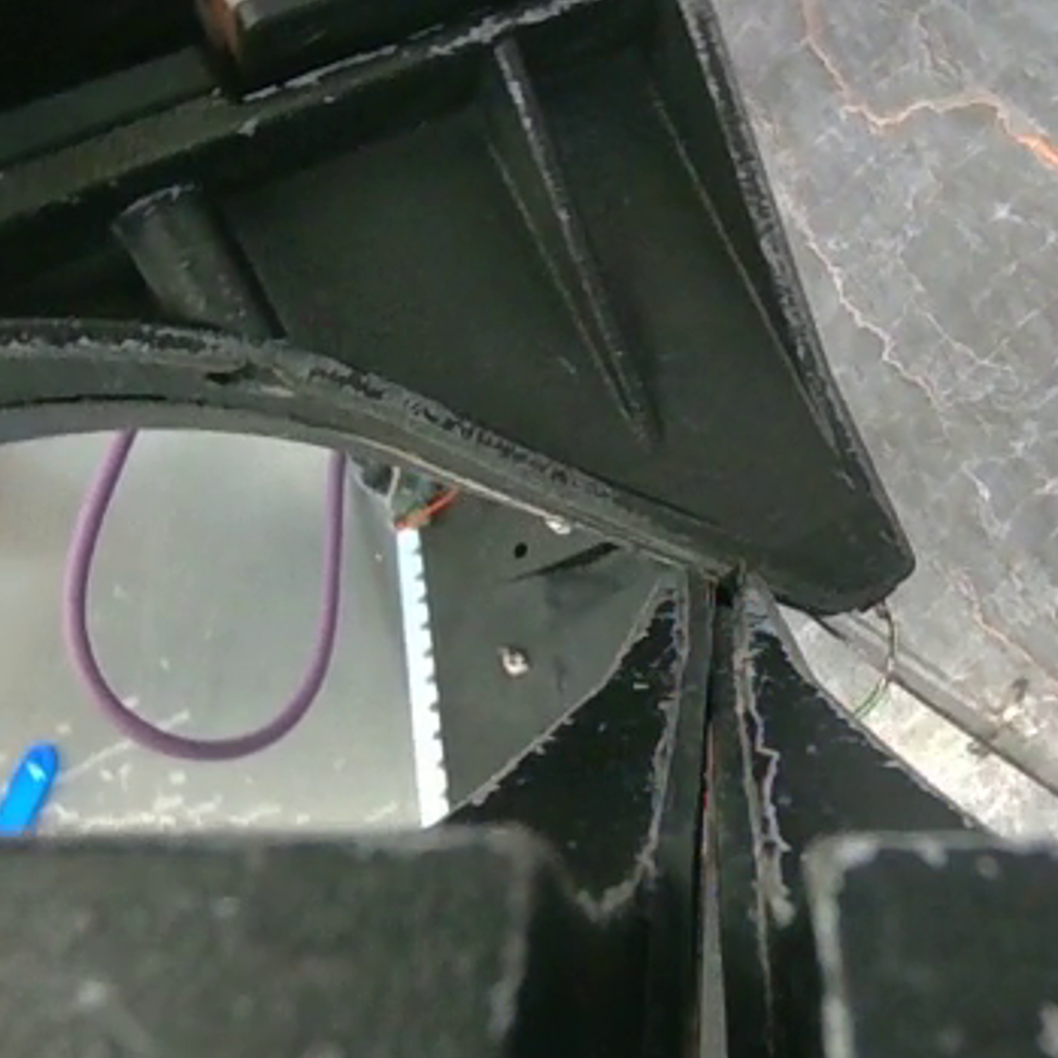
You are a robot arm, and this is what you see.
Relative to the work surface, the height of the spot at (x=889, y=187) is 0.0 inches.
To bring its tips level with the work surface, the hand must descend 9.9 inches.
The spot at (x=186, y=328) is 11.9 inches above the work surface.
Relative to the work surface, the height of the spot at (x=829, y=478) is 9.5 inches.
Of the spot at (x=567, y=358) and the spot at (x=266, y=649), the spot at (x=266, y=649) is lower.
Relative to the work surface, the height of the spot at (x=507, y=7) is 11.5 inches.
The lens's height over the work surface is 15.0 inches.
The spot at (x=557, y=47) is 11.2 inches above the work surface.
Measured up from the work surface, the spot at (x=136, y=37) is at 12.4 inches.
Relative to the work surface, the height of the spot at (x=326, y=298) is 11.4 inches.
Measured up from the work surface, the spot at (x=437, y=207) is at 11.2 inches.
